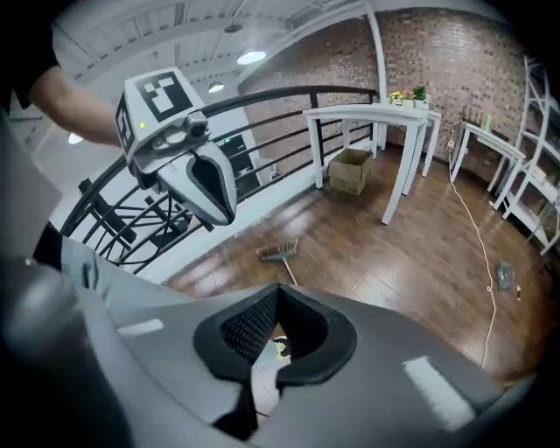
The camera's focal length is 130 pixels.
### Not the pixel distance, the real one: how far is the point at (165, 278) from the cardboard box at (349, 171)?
around 1.893 meters

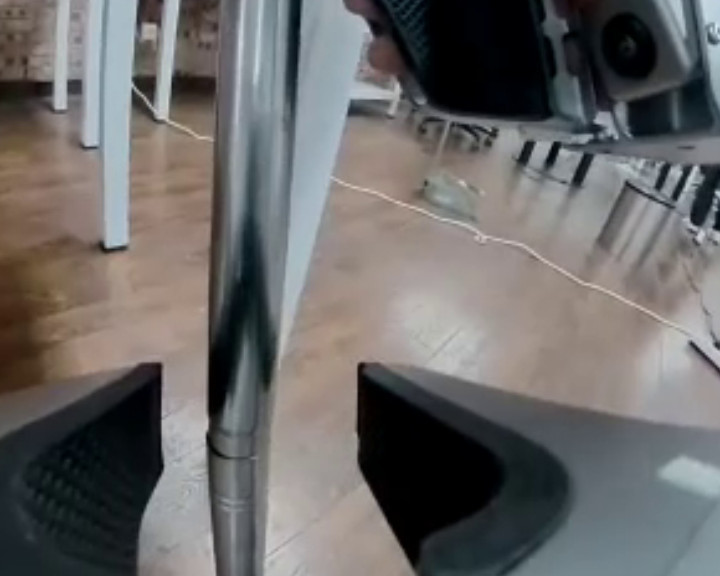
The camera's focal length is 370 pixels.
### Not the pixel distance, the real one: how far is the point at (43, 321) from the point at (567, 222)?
around 1.889 meters

